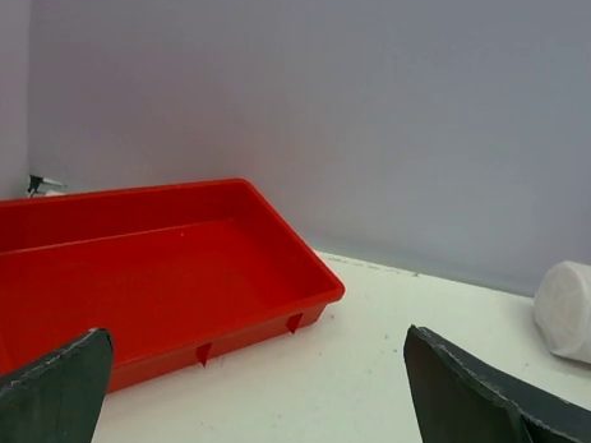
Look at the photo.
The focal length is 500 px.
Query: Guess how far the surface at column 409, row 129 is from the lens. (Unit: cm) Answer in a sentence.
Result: The surface at column 409, row 129 appears at a camera distance of 82.3 centimetres.
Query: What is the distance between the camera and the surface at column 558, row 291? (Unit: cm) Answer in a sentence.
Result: The distance between the lens and the surface at column 558, row 291 is 84.9 centimetres.
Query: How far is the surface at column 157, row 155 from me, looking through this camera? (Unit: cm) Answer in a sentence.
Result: Measured from the camera, the surface at column 157, row 155 is 83.1 centimetres away.
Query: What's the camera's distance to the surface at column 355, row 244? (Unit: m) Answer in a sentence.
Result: In camera coordinates, the surface at column 355, row 244 has a depth of 0.949 metres.
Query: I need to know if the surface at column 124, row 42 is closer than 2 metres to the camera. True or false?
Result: True.
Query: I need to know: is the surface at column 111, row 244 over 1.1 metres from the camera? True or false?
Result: False.
